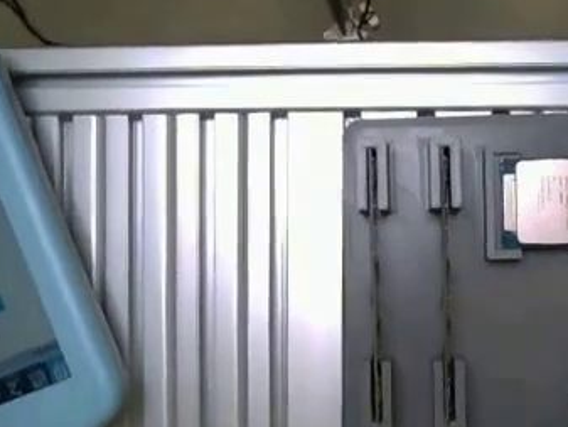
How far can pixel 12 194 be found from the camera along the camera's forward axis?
1.131 ft

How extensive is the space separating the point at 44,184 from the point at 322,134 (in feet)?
0.473

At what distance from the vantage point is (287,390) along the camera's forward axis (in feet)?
1.175

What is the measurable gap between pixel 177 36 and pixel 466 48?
96.3 centimetres

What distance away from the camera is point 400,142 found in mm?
349

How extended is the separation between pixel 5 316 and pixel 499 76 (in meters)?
0.282

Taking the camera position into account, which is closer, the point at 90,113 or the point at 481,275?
the point at 481,275

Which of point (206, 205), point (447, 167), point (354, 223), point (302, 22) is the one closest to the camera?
point (447, 167)

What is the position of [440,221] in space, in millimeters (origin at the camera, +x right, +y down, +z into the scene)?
(82, 4, 340)

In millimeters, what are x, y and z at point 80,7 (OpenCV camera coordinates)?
(-362, -367, 1281)

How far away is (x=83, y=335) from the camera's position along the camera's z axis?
337 millimetres

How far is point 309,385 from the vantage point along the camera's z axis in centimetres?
35.4

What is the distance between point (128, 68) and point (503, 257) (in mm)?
226

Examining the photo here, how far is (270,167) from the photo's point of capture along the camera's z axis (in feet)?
1.213

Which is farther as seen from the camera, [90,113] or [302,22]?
[302,22]

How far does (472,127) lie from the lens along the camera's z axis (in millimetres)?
344

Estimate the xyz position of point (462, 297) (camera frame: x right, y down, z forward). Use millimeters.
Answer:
(93, 44, 335)

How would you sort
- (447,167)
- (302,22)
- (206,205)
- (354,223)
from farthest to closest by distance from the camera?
(302,22) → (206,205) → (354,223) → (447,167)

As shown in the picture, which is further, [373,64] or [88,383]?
[373,64]

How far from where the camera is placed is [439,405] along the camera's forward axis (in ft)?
1.040

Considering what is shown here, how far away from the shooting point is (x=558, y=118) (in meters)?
0.336

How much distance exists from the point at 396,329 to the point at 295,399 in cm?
6.8

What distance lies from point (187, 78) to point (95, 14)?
977mm
